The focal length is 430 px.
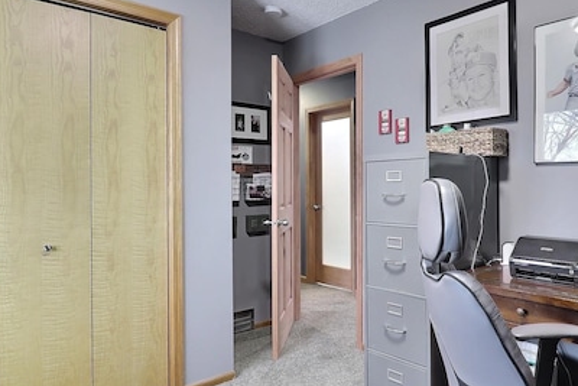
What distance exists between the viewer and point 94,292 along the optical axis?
2.43 m

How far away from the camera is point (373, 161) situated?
2185 millimetres

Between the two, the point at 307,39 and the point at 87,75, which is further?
the point at 307,39

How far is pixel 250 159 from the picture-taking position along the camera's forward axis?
3.91 metres

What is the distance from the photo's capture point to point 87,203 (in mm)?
2405

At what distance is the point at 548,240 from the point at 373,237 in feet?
2.65

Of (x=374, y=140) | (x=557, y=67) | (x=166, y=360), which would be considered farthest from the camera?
(x=374, y=140)

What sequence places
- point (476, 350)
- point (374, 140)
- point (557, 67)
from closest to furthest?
point (476, 350) → point (557, 67) → point (374, 140)

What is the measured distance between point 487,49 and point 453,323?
1977mm

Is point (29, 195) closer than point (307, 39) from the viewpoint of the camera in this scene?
Yes

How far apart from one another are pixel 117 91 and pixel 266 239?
1.93 meters

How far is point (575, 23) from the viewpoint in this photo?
2.06 meters

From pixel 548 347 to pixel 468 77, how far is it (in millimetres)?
1674

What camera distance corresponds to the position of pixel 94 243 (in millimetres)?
2431

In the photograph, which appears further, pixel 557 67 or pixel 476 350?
pixel 557 67

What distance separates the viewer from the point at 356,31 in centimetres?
335

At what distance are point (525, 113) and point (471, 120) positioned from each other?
324 millimetres

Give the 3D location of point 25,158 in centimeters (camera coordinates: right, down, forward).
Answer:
(-126, -17, 224)

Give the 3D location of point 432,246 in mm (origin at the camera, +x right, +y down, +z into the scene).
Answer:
(414, 153, 1205)

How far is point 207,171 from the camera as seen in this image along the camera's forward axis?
279 cm

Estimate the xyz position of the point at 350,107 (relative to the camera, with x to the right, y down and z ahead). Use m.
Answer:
(0.72, -0.98, 4.97)

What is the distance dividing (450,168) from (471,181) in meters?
0.25

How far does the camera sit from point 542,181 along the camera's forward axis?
7.23 feet
